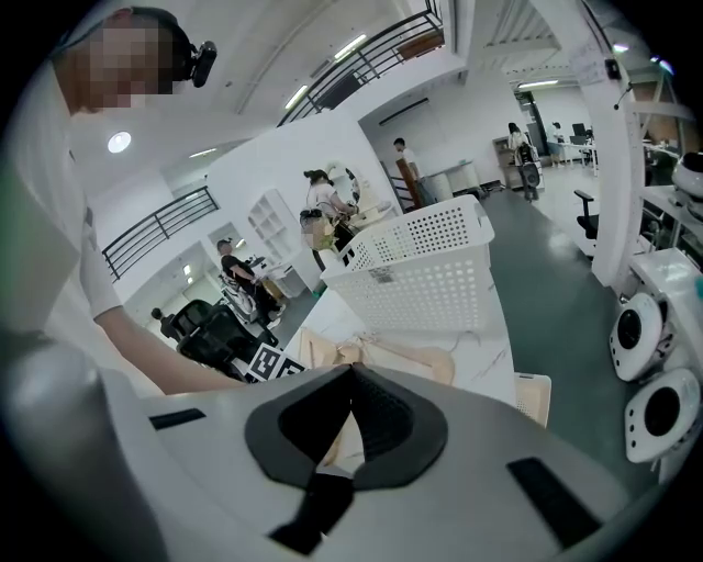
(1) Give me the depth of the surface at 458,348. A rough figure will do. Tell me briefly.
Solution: The camera is 294 millimetres from the surface at 458,348.
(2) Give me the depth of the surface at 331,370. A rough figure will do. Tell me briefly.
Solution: The camera is 96 millimetres from the surface at 331,370.
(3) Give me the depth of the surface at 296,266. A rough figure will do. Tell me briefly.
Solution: The camera is 2650 millimetres from the surface at 296,266.
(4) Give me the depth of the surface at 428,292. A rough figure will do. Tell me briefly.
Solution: The camera is 279 millimetres from the surface at 428,292.
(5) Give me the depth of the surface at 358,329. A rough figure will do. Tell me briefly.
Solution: The camera is 496 millimetres from the surface at 358,329.
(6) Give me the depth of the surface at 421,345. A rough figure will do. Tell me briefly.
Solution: The camera is 347 millimetres from the surface at 421,345.
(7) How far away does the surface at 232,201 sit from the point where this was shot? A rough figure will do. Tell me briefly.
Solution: Roughly 2912 millimetres from the viewpoint.
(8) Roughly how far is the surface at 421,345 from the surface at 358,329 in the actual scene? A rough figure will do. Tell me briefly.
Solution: 202 millimetres
